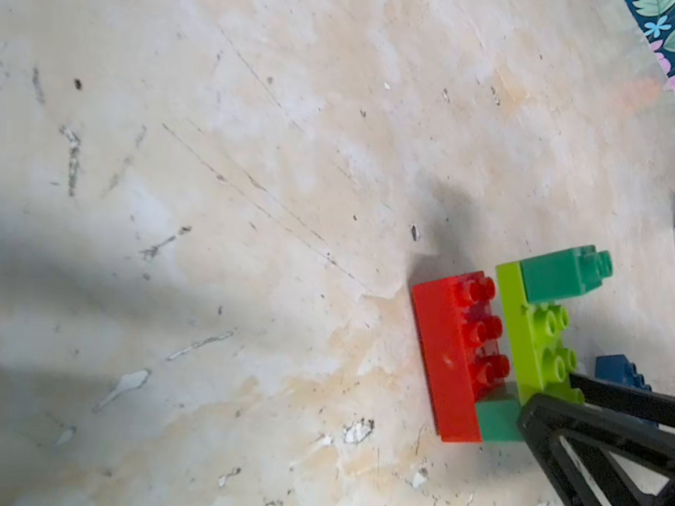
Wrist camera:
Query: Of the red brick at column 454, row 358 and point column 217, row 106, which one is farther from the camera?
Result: The red brick at column 454, row 358 sits farther back.
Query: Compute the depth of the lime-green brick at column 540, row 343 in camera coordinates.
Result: Around 164 millimeters.
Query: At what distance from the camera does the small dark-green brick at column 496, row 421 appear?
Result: Looks like 177 millimeters.
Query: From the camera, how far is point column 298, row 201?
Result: Roughly 176 millimeters.
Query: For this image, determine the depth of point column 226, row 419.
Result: That's 142 millimeters.
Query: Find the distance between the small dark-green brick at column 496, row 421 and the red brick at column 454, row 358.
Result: Approximately 28 millimeters.
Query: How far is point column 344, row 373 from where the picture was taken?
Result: Somewhere near 171 millimeters.
